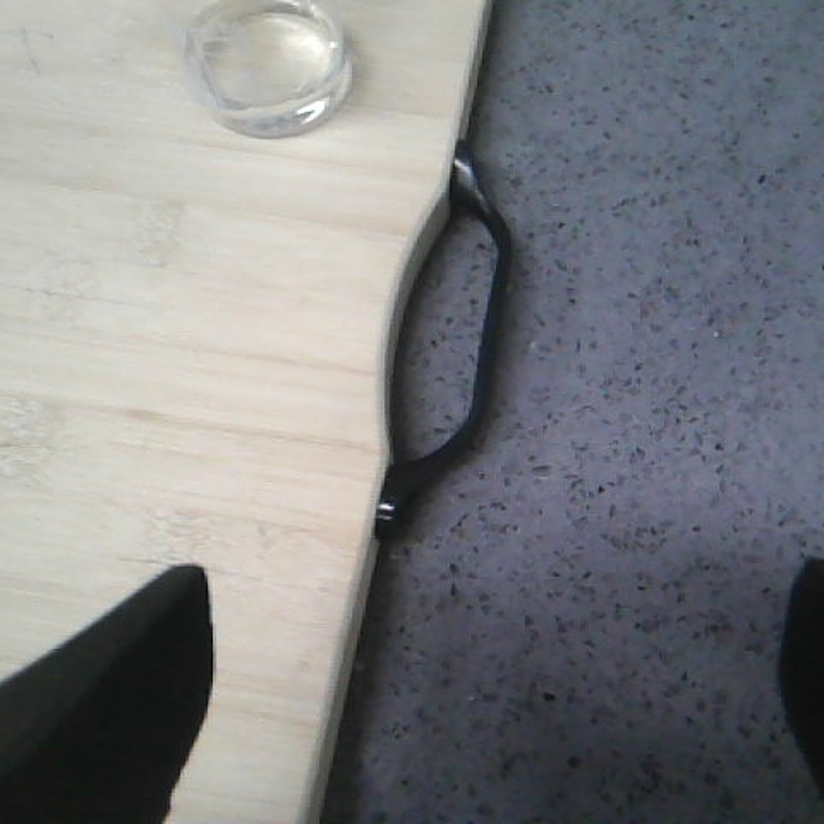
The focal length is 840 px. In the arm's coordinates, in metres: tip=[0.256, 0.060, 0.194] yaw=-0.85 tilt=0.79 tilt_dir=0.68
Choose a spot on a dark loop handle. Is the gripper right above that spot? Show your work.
Dark loop handle: pixel (409, 476)
Going straight down, the gripper lands at: (508, 684)
Gap right in the picture: about -0.022 m
Gap up in the picture: about 0.045 m
Picture right, in the arm's axes = (cos(yaw), sin(yaw)) = (cos(-0.85), sin(-0.85)) = (0.660, -0.751)
Picture up, in the arm's axes = (-sin(yaw), cos(yaw)) = (0.751, 0.660)
Move = gap right * picture right + gap up * picture up = -0.022 * (0.660, -0.751) + 0.045 * (0.751, 0.660) = (0.019, 0.046) m
Goal = tip + move = (0.256, 0.060) + (0.019, 0.046) = (0.275, 0.106) m
Length of the move = sqrt(0.019^2 + 0.046^2) = 0.050 m
Lined up (within 0.02 m)? 0.050 >= 0.02, so no
